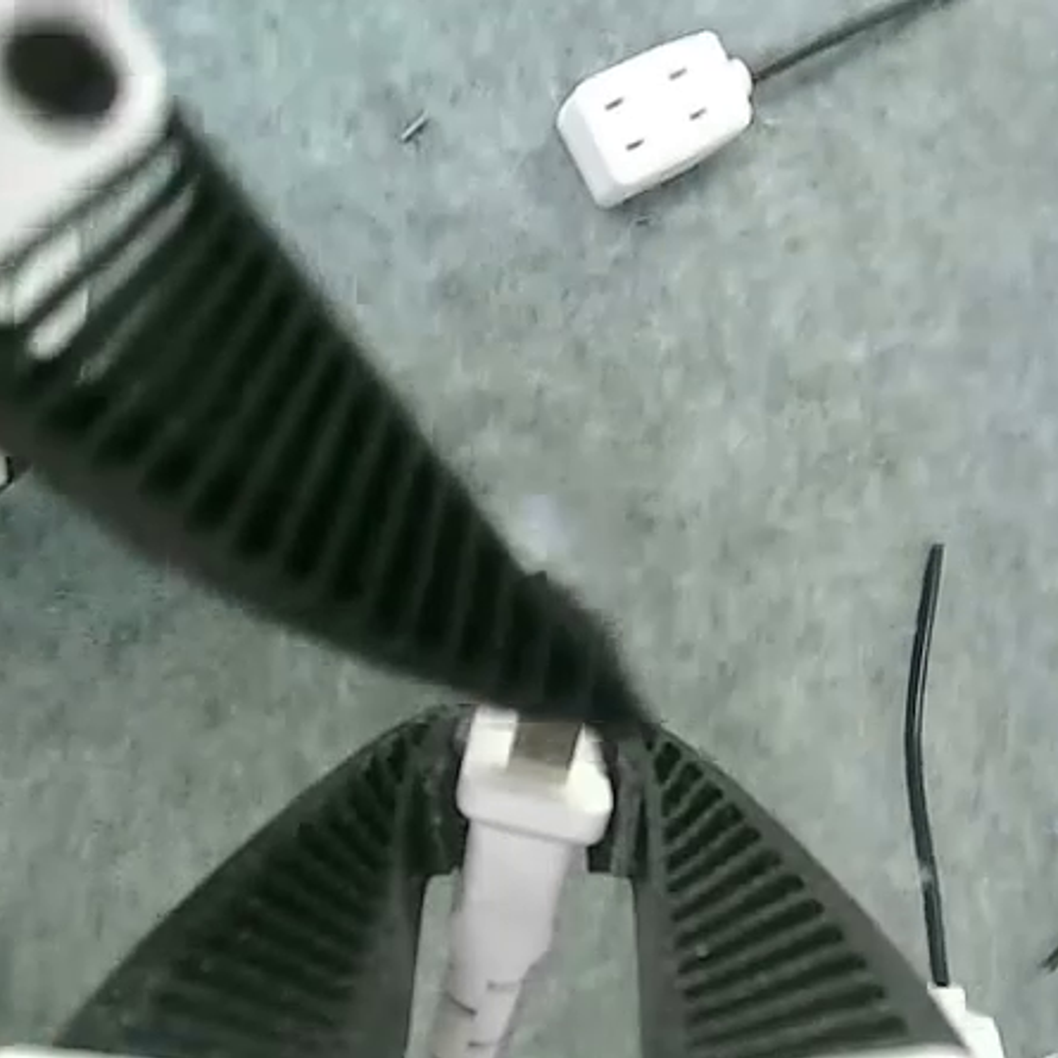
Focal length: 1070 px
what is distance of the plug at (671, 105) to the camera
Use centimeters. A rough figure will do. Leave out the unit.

30

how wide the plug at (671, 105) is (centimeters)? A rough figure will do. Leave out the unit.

3

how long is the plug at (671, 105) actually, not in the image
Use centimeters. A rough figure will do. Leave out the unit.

6

